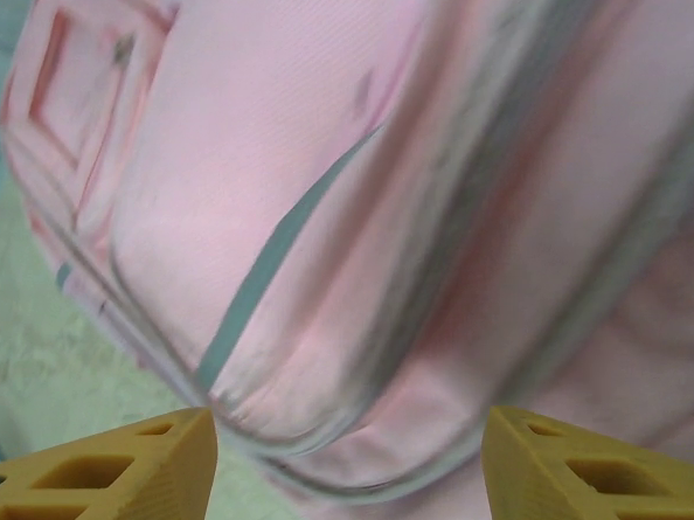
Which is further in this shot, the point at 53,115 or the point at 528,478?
the point at 53,115

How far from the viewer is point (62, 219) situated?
0.253m

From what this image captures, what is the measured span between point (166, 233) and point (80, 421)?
10.22 inches

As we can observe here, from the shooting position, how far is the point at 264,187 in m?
0.149

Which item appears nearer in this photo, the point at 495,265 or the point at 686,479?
the point at 686,479

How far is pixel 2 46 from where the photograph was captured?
472 millimetres

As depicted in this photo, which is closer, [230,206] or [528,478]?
[528,478]

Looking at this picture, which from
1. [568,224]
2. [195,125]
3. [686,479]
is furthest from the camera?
[195,125]

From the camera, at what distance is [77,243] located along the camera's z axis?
9.48 inches

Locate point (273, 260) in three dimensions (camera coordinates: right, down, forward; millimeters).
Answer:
(-22, 0, 140)

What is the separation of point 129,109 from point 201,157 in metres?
0.069

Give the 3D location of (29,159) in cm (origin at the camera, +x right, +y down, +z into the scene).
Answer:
(-19.3, -6.1, 27.8)

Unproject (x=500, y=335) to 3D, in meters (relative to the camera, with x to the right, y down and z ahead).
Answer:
(0.041, 0.020, 0.121)

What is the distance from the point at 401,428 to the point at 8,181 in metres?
0.515

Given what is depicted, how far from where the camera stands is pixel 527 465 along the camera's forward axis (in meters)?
0.073

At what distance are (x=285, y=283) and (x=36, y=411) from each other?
14.63 inches

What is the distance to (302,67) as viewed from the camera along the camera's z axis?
0.472ft

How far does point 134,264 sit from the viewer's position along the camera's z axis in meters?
0.185

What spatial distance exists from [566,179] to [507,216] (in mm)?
16

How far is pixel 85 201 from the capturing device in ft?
0.762

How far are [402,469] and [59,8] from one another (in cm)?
30.6

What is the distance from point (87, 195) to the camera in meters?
0.232

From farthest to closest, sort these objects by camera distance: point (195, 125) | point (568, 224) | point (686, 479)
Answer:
point (195, 125)
point (568, 224)
point (686, 479)
